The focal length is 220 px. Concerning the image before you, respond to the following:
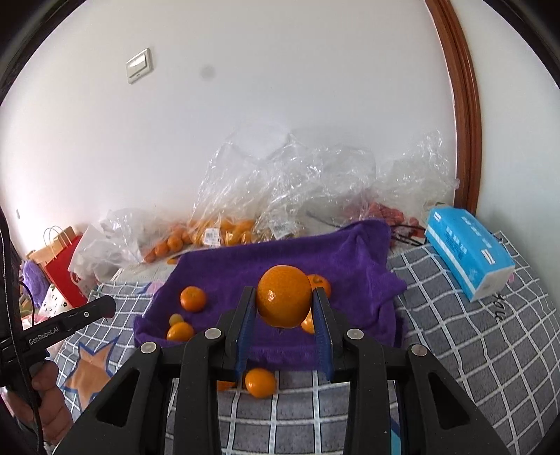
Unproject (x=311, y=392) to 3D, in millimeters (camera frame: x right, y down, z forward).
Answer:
(28, 155, 178)

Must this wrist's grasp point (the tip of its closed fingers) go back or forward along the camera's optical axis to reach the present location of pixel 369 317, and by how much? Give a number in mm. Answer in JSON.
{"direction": "forward", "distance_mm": 103}

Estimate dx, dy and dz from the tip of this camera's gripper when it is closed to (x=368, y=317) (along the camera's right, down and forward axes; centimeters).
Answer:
(9.9, 5.8, 10.3)

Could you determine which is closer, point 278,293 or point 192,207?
point 278,293

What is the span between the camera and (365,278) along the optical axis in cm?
27.3

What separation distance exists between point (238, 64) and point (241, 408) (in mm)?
591

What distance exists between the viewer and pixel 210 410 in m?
0.041

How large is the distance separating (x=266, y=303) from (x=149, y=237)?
18.15 inches

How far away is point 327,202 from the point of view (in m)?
0.361

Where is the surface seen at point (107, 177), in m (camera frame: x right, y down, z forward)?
(-0.569, -0.198, 0.506)

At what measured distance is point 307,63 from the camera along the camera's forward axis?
346mm

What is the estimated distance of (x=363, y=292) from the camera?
10.62 inches

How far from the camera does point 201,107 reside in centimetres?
40.7

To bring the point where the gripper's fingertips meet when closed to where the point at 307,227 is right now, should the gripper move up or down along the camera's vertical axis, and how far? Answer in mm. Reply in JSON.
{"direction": "up", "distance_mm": 57}

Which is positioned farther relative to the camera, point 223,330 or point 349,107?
point 349,107

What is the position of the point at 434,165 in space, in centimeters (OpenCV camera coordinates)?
(29.7, -14.5, 33.5)

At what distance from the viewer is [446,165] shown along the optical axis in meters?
0.320

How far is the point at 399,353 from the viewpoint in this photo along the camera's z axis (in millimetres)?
65

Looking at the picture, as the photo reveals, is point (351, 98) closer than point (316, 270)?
No

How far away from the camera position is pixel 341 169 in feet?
0.982

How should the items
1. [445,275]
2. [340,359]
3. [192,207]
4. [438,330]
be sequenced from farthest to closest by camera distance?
1. [192,207]
2. [445,275]
3. [438,330]
4. [340,359]

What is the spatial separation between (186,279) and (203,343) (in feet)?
1.059

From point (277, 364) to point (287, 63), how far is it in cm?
52.6

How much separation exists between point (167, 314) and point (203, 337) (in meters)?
0.276

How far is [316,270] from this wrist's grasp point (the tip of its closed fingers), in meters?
0.209

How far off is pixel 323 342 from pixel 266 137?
17.74 inches

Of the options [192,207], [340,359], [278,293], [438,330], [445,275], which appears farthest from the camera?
[192,207]
